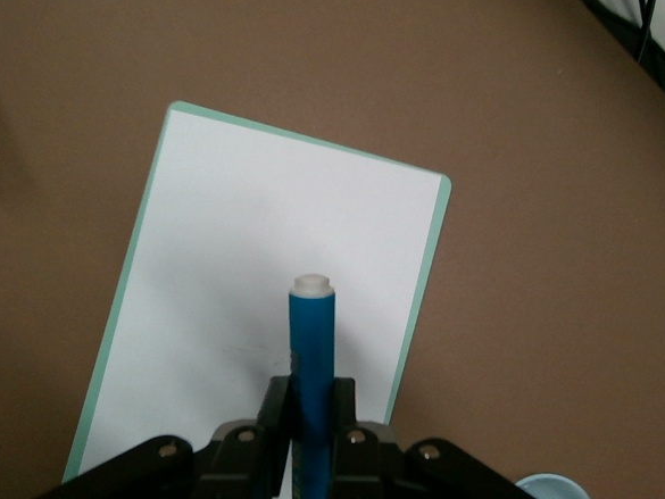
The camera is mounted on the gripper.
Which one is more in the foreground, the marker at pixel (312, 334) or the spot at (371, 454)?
the spot at (371, 454)
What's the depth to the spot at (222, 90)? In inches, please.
13.0 in
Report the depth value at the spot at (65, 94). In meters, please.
0.329 m
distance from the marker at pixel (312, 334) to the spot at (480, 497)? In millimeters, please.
71 mm
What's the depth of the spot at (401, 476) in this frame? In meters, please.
0.109 m
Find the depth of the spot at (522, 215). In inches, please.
13.2 in
